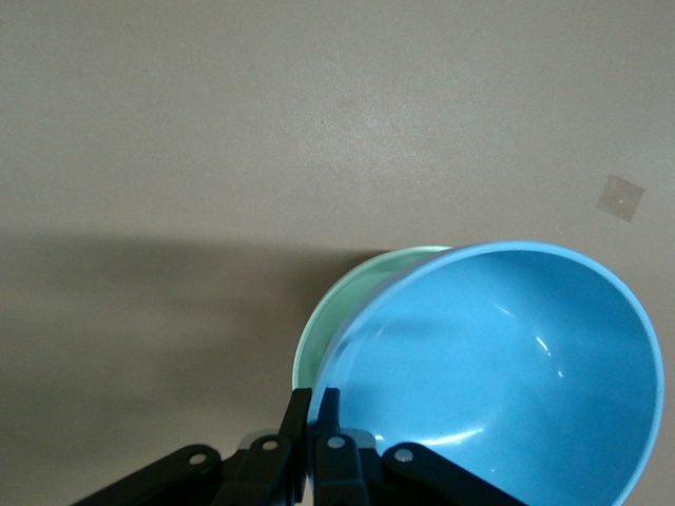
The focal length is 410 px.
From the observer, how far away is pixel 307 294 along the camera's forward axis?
0.235 meters

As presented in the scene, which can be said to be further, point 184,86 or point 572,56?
point 572,56

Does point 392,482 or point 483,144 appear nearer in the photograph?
point 392,482

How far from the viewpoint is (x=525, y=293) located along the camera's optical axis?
16.9 centimetres

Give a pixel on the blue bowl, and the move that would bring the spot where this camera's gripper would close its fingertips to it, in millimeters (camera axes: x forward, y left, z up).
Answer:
[496, 369], offset (20, -80, 12)

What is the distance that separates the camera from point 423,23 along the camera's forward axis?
0.217 metres

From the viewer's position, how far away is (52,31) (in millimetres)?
194

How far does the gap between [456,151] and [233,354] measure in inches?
6.82

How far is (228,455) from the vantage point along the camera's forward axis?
24.9 cm

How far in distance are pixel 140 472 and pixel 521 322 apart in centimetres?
15.2

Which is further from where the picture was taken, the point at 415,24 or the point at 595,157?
the point at 595,157

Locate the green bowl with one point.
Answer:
(335,318)

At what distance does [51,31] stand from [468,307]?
9.20 inches

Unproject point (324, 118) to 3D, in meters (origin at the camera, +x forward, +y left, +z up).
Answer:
(0.219, 0.009, 0.075)

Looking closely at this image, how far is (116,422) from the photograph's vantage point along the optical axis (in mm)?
233

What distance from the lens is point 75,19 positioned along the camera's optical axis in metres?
0.195

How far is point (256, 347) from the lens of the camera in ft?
0.777

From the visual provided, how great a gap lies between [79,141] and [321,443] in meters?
0.190

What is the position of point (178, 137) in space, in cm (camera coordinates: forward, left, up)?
(21.1, 8.4, 6.2)
